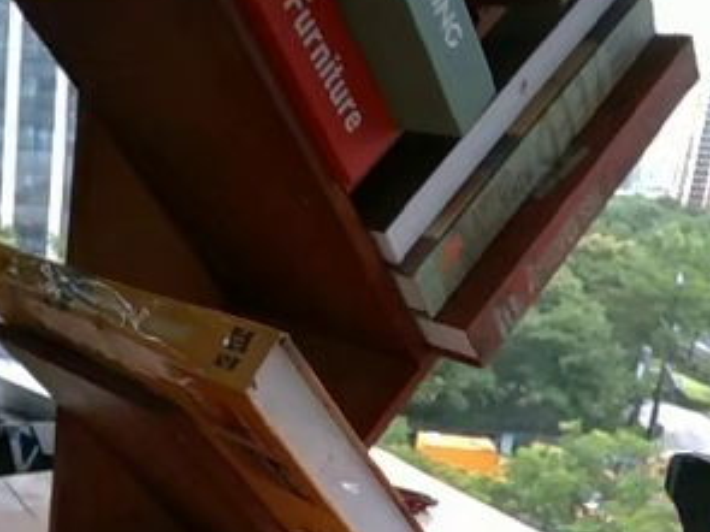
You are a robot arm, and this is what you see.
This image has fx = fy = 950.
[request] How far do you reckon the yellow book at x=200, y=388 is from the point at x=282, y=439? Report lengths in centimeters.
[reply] 3.5 cm.
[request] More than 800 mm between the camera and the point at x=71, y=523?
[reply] No.
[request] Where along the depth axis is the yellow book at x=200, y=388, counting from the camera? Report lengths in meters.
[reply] 0.341 m.
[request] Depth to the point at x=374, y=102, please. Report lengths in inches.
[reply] 15.4 in.
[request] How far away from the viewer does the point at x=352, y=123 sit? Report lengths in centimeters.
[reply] 38.5 cm.
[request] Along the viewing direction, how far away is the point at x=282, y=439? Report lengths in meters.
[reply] 0.334 m.
